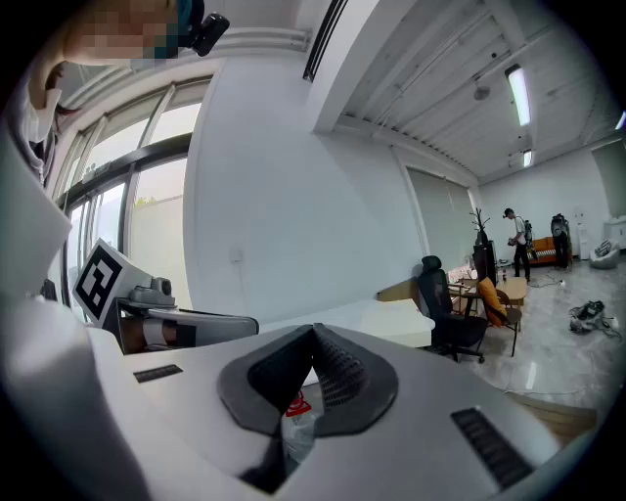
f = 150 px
how much behind pixel (422, 323) is pixel (343, 230)
Report lengths in meters. Answer in a sentence.
Behind pixel (422, 323), at a greater camera distance, sits pixel (343, 230), by 0.81 m.
What's the as-the-crow-flies distance from pixel (360, 209) to pixel (370, 235) in meters? Answer in a sentence.
The segment joining pixel (360, 209) and pixel (370, 235) has a length of 0.25 m.
What's the camera's distance to pixel (280, 245) in meters? Answer in a sentence.
From where the picture was taken, pixel (280, 245) is about 1.03 m away.
Is pixel (340, 219) nearer the camera than pixel (428, 238), or is it the reverse? Answer in a sentence.
Of pixel (340, 219) and pixel (428, 238), the lower depth value goes to pixel (340, 219).
what is distance of pixel (370, 235) to the camera
Report lengths in meters. Answer in a sentence.
The camera is separated from pixel (370, 235) by 1.30 m.
